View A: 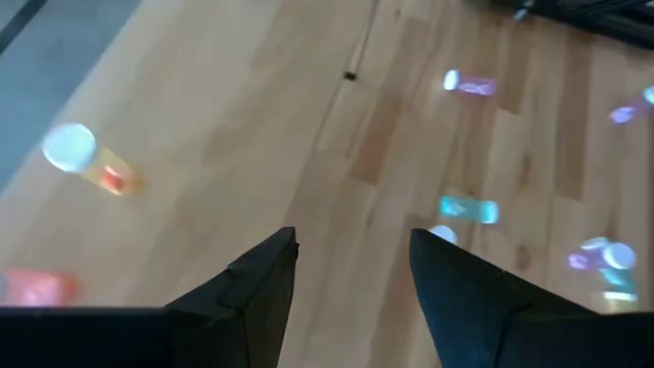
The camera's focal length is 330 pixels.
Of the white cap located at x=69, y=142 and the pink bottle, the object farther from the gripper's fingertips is the pink bottle.
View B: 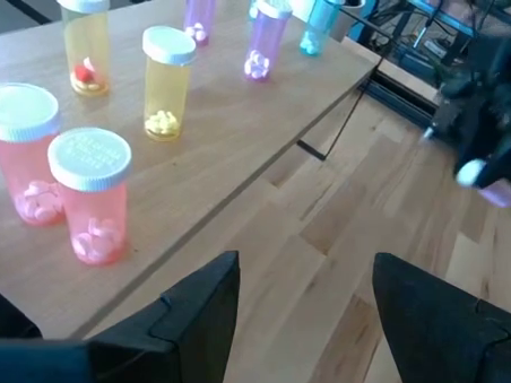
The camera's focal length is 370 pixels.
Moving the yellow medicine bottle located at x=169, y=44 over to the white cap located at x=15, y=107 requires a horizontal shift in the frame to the left.
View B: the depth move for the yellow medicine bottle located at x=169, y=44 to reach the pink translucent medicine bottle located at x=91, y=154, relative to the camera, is closer
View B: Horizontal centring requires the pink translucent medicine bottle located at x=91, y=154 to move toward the right.
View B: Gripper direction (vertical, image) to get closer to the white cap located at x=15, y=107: up.
